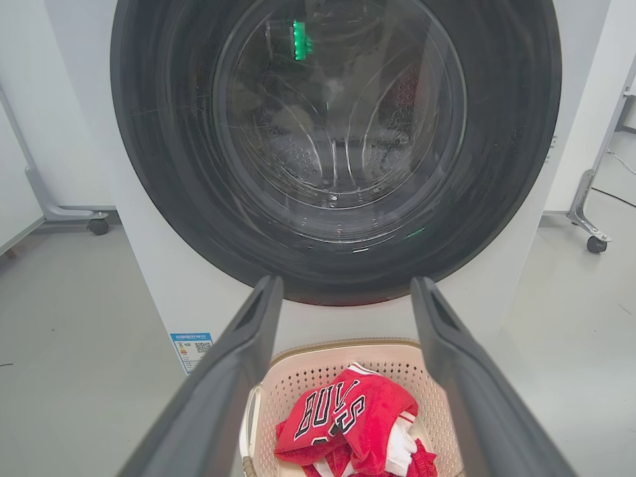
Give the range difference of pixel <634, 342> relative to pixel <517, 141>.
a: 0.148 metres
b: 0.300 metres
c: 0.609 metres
b

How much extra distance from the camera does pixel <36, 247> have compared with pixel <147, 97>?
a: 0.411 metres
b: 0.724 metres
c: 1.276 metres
b

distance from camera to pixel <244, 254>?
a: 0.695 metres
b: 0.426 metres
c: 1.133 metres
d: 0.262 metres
b

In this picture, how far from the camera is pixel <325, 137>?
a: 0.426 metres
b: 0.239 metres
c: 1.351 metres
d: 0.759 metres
a

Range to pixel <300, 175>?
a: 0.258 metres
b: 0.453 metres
b

